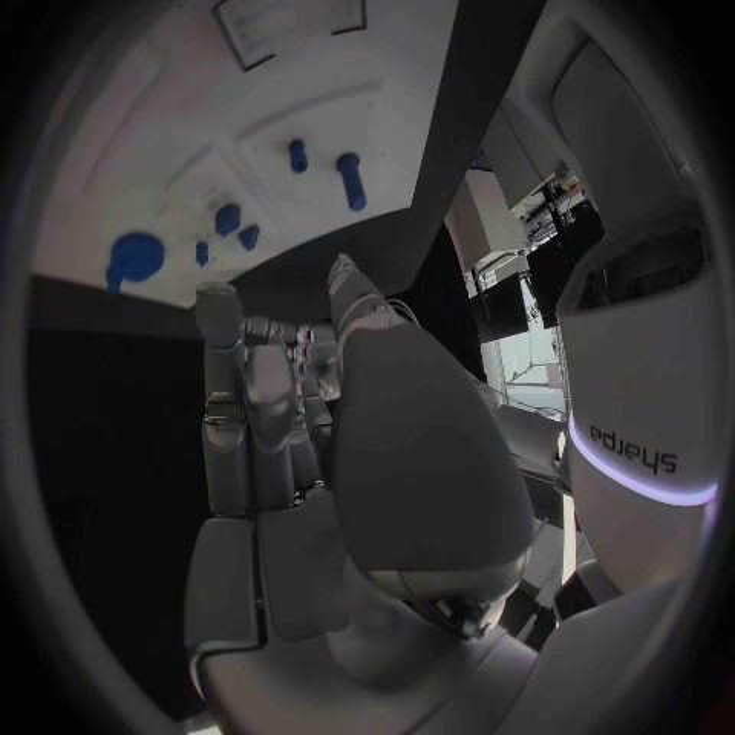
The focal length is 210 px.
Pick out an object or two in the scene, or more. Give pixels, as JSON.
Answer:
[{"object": "board", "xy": [307, 92]}]

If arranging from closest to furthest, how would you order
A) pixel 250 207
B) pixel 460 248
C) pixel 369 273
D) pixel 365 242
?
pixel 250 207 → pixel 365 242 → pixel 369 273 → pixel 460 248

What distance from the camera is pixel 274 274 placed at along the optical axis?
0.305 metres

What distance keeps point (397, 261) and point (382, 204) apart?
21.0 centimetres

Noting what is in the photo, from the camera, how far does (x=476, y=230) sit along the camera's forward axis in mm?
1224

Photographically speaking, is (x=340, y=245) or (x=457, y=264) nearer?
(x=340, y=245)

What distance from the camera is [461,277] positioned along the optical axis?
4.527 ft

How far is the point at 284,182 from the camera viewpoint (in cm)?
15.1

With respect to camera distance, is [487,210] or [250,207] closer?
[250,207]

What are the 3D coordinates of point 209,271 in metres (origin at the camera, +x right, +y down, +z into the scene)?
(-0.202, -0.100, 0.216)

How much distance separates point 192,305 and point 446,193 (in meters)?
0.421

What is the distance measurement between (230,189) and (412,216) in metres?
0.257

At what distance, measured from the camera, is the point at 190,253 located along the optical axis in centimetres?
16.9

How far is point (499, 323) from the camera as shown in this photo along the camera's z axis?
1390 mm

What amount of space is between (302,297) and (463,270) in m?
1.484

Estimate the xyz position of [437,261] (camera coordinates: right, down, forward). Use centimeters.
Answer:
(54.6, -62.2, 138.5)

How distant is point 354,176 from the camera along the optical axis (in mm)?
145

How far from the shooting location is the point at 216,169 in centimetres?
10.7
